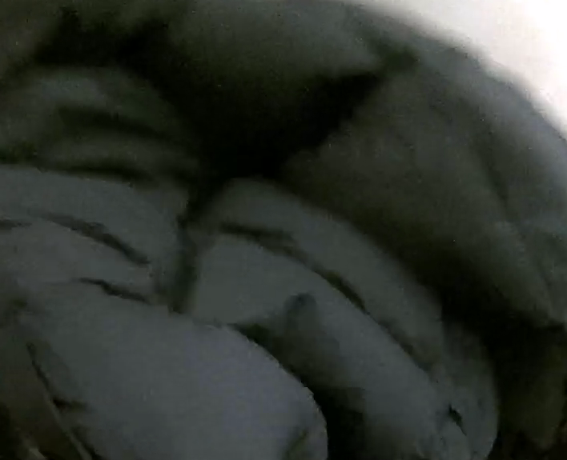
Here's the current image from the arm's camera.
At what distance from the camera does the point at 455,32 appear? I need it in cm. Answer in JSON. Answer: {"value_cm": 60.3}
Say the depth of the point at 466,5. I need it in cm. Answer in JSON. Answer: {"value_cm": 57.9}
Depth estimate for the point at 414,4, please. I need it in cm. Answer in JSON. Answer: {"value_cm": 56.9}
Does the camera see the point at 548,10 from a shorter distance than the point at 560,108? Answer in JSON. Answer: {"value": true}
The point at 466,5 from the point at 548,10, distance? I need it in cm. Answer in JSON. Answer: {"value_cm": 10.6}
